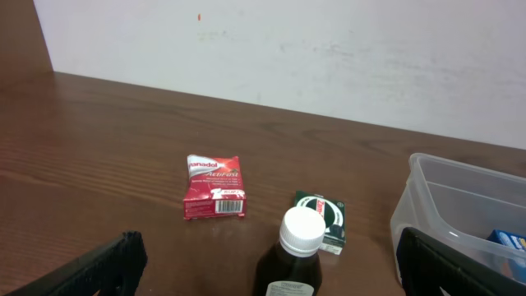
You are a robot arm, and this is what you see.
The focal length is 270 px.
* **the white cap at 302,230 horizontal side vs hand:** Right.
* **Wrist image vertical direction from the gripper axis for the bottle at 288,270:** Down.
* **fingertip distance (the green Zam-Buk box at 329,208):** 24 cm.
* **the white cap at 302,230 depth along approach from the fingertips:** 6 cm.
* **the bottle at 288,270 side relative to gripper (left/right):** Right.
